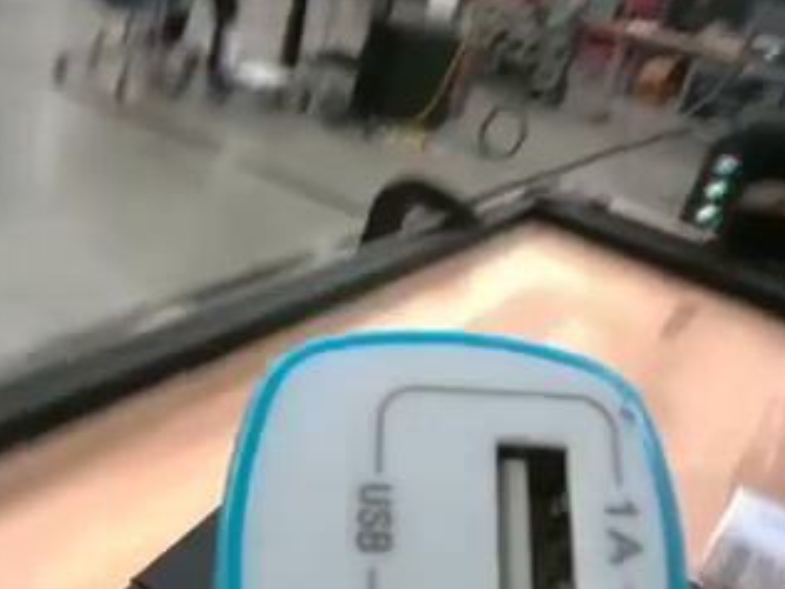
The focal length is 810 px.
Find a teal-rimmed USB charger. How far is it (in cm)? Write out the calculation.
Location: (450, 567)
Opposite edges: (219, 562), (681, 562)
Apparent span = 681 - 219 = 462 px
Real span: about 3.7 cm
Depth = focal length * real span / apparent span = 810 * 3.7 / 462 = 6.5 cm
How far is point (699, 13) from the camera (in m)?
4.708
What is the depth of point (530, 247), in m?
0.605
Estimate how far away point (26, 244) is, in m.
2.315
